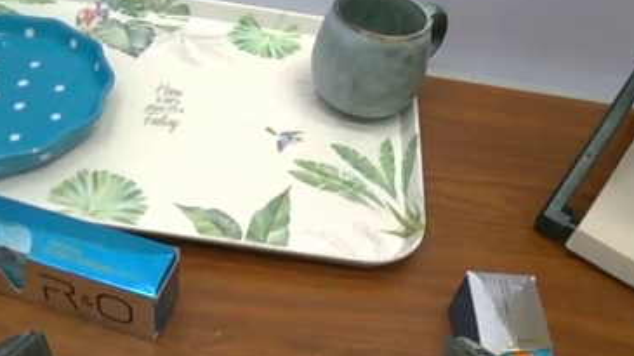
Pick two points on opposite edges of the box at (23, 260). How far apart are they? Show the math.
Real span ≈ 5.9 cm
Endpoints: (13, 295), (39, 208)
Span in pixels = √((39 - 13)² + (295 - 208)²) = 91 px
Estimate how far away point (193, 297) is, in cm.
45.5
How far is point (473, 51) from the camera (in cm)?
66.7
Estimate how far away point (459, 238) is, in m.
0.517
